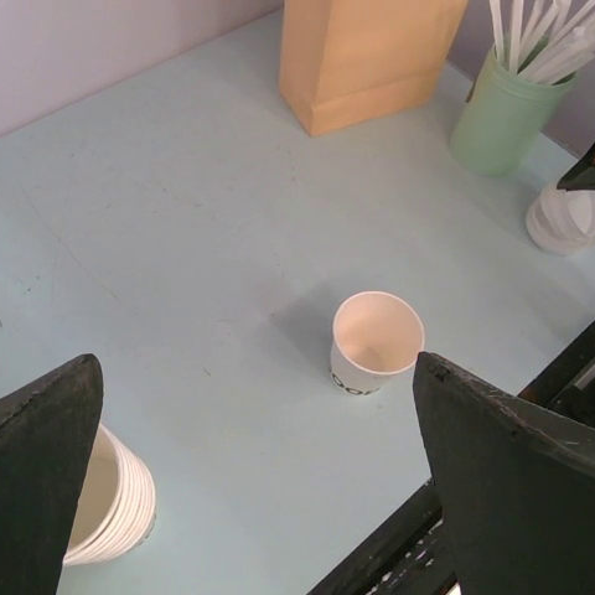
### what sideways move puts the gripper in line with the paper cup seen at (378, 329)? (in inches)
Best guess: 5.0 inches to the right.

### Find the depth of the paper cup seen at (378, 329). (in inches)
22.5 inches, roughly.

